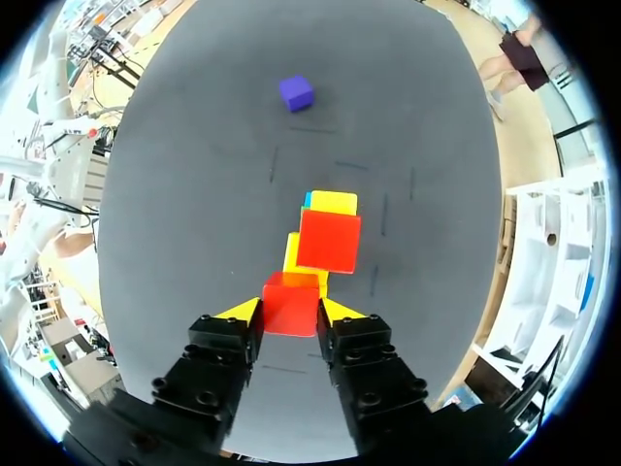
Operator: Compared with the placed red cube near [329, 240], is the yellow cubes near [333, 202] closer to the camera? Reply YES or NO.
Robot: NO
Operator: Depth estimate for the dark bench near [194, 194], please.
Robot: approx. 23.0 centimeters
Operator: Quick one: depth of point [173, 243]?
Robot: approx. 23.4 centimeters
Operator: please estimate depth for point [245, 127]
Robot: approx. 22.5 centimeters
